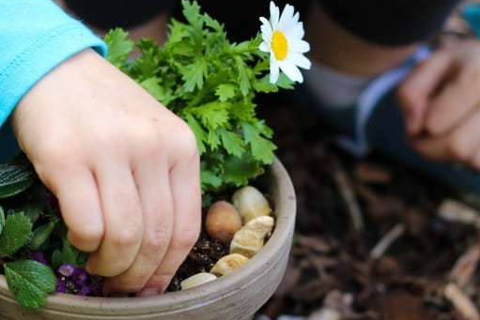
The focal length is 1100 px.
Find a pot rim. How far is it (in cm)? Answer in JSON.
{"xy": [164, 299], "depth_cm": 47.7}
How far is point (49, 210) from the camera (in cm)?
52.8
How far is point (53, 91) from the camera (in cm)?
47.6
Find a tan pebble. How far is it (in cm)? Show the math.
Position in the image: (223, 220)
Edges: (222, 201), (224, 243)
Size in pixels = √((224 - 222)² + (243 - 201)²) = 42 px
Physical size ≈ 2.1 cm
Depth = focal length · physical size / size in pixels = 1100 · 2.1 / 42 = 55.0 cm
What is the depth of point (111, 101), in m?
0.474
